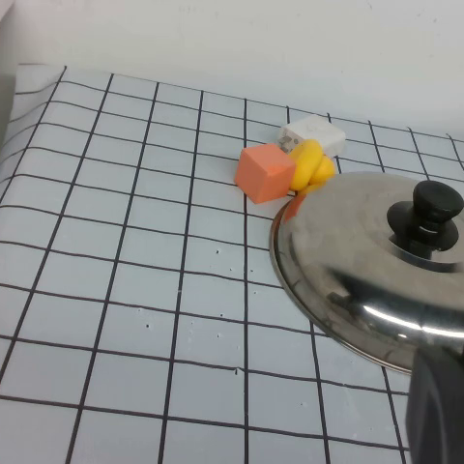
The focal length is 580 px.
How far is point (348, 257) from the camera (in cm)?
43.7
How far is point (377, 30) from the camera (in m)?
0.652
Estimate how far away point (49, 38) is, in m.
0.650
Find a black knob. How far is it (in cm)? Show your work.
Pixel: (438, 202)
Edges: (413, 198), (463, 206)
Span in the image = √((463 − 413)² + (206 − 198)²) = 51 px
True span ≈ 3.7 cm
Depth = focal length × true span ÷ span in the image = 580 × 3.7 ÷ 51 = 42.1 cm
